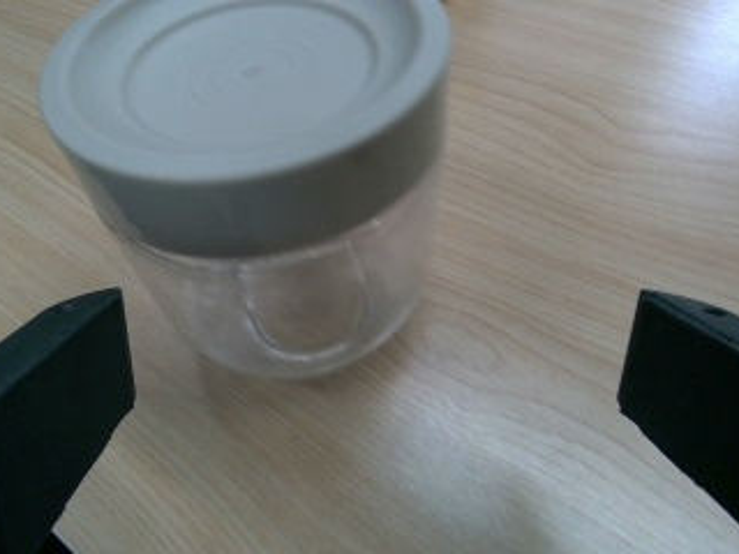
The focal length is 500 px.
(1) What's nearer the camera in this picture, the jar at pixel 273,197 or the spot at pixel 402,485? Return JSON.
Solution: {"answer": "jar at pixel 273,197"}
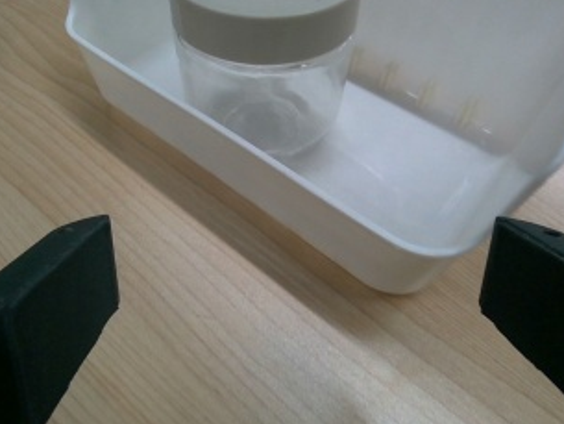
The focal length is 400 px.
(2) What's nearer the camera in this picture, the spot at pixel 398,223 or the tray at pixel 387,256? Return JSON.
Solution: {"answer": "tray at pixel 387,256"}
